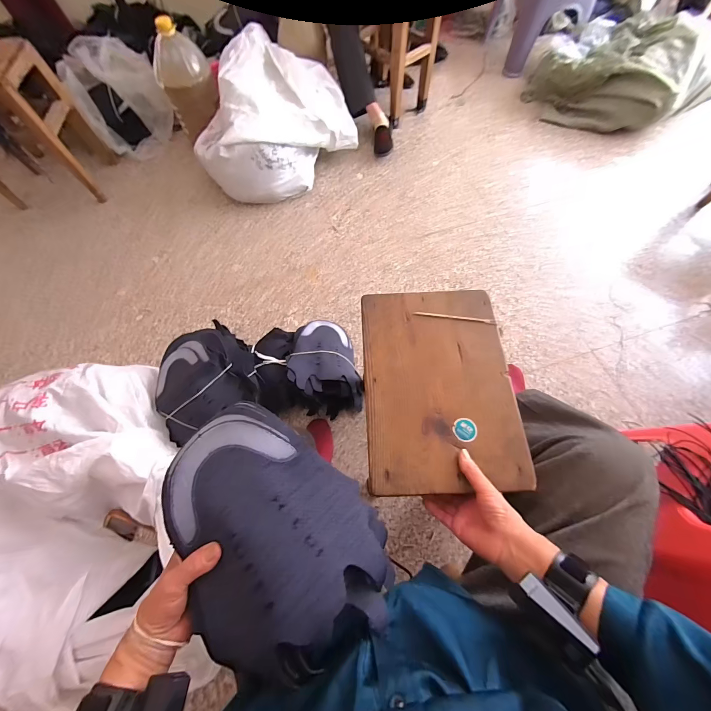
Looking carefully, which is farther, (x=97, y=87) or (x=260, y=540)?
(x=97, y=87)

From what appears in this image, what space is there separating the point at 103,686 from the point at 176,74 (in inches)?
63.51

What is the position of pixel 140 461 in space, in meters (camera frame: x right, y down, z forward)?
(-0.432, 0.212, 0.625)

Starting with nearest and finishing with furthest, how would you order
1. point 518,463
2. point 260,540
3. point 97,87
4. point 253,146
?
point 260,540, point 518,463, point 253,146, point 97,87

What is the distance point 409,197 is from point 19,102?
1.244m

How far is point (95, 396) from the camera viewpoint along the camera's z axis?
644mm

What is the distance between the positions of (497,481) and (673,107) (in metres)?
1.820

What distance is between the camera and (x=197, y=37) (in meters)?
1.498

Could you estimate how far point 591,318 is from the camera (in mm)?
994

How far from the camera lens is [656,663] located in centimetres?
24.8

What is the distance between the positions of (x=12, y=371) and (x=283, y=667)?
118.1cm

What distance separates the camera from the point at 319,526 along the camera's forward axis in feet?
1.097

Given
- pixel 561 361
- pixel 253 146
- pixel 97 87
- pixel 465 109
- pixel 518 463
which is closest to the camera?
pixel 518 463

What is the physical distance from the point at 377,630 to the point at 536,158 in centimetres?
166.6

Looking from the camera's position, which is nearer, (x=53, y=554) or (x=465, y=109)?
(x=53, y=554)

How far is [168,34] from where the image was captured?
1.039m

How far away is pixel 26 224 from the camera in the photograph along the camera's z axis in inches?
47.44

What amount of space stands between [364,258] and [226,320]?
0.516 meters

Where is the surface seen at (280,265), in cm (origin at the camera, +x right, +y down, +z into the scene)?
(-26.7, -31.8, 110.4)

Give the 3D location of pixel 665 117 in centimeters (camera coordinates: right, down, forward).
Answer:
(130.6, -100.3, 131.3)

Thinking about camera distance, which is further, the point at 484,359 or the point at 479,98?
the point at 479,98

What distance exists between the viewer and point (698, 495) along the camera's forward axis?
1.636ft

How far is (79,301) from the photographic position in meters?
1.018
